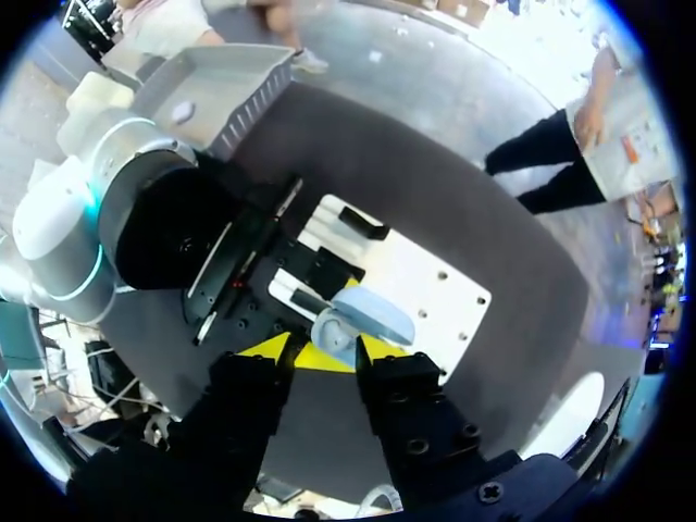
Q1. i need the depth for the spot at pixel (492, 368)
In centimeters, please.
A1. 28.0cm

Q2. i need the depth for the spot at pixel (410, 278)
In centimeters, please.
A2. 29.6cm

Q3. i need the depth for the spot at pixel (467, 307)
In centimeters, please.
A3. 28.7cm

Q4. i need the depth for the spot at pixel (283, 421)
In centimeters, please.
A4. 28.3cm

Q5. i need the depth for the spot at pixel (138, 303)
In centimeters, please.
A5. 30.2cm

